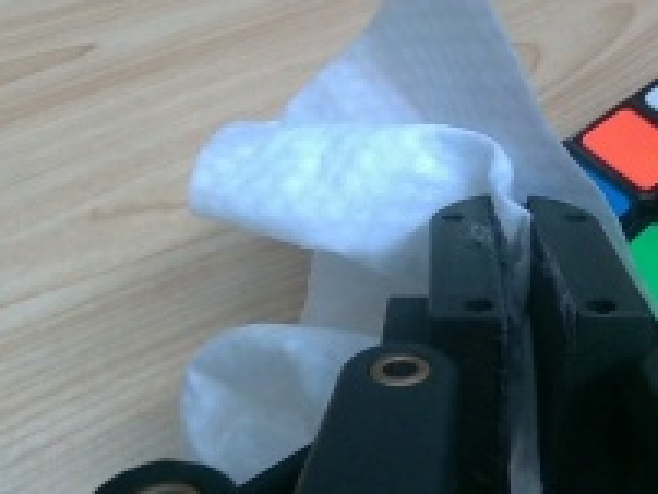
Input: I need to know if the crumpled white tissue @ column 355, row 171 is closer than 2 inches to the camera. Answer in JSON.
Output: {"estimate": false}
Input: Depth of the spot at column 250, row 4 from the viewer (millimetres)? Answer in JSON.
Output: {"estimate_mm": 225}
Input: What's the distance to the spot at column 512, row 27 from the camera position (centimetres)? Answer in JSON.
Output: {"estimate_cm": 22.6}
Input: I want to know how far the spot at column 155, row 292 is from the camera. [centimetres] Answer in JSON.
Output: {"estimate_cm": 16.0}
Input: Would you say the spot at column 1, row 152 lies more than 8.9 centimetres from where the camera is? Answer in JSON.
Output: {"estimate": true}
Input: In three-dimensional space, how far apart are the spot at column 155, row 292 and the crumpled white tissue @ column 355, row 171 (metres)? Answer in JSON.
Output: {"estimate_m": 0.081}
